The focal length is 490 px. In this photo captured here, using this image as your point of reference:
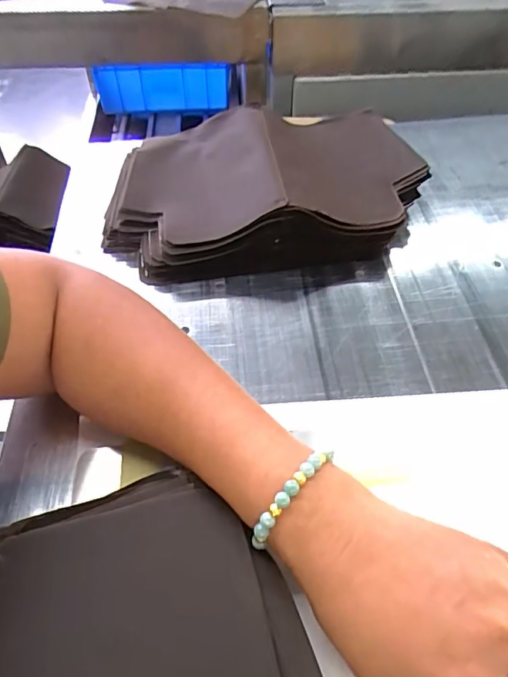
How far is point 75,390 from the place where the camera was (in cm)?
30.0

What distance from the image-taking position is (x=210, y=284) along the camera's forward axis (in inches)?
16.44

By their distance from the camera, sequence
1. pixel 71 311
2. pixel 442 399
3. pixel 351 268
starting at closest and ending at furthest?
pixel 71 311 → pixel 442 399 → pixel 351 268

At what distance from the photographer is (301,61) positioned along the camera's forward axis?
36.85 inches

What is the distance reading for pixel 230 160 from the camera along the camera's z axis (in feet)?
1.491

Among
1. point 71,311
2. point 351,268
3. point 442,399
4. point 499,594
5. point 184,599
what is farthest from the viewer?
point 351,268

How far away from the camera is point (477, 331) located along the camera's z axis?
0.383 meters

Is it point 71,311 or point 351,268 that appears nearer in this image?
point 71,311

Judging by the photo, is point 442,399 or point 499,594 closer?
point 499,594

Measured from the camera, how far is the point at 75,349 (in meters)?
0.282

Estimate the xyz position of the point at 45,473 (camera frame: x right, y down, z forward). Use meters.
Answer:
(-0.133, 0.086, 0.314)

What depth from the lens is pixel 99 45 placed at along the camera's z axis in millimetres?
807

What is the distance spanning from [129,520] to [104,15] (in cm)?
89.7

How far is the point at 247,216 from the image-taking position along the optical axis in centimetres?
39.8

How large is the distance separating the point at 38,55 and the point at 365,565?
0.915m

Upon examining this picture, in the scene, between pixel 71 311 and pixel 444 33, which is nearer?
pixel 71 311

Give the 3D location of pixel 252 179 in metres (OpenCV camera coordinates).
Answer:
(-0.001, -0.139, 0.429)

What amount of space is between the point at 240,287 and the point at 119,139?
201.9 cm

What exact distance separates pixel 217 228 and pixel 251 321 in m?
0.083

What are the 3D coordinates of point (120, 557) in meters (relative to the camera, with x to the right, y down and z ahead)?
(-0.067, 0.110, 0.247)

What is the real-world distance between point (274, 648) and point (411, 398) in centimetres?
18.7

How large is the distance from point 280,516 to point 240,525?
1.05 inches

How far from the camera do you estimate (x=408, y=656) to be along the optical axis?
20.7 centimetres
